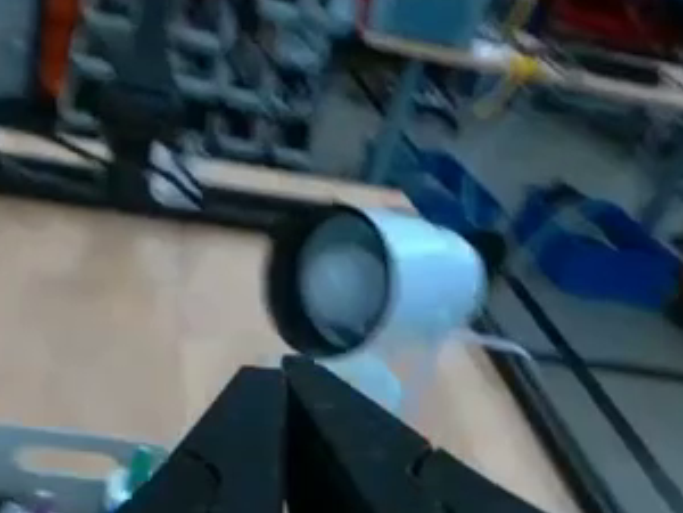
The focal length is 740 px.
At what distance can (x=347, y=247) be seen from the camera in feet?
1.756

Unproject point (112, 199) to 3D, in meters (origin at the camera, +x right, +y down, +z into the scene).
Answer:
(-0.246, -0.061, 0.764)

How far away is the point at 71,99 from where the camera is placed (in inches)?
89.09

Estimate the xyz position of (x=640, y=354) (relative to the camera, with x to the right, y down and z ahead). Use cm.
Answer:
(93.1, 31.2, 254.8)

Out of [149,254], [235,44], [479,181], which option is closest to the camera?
[149,254]

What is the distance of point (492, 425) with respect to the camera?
64.6cm

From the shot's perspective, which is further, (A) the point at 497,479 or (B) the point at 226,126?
(B) the point at 226,126

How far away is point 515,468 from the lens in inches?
23.85

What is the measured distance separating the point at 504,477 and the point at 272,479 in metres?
0.560

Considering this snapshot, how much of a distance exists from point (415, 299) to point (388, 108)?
2147mm

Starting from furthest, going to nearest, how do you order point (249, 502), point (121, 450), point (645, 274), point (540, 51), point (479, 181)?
point (479, 181) → point (645, 274) → point (540, 51) → point (121, 450) → point (249, 502)

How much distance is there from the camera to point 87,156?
80.6 centimetres

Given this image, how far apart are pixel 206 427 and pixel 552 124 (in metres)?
4.156

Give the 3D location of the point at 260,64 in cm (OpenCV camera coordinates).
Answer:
(-25.0, -57.9, 222.9)

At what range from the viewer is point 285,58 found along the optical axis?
2.237 meters

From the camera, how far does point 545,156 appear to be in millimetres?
3532

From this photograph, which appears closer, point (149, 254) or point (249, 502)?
point (249, 502)

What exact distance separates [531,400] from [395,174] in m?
2.036

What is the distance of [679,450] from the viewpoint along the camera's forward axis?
7.096 ft

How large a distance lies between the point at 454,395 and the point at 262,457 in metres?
0.609

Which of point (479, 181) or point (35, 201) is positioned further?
point (479, 181)

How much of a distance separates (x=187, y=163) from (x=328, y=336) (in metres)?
0.381

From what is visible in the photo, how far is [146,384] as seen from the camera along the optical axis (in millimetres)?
556
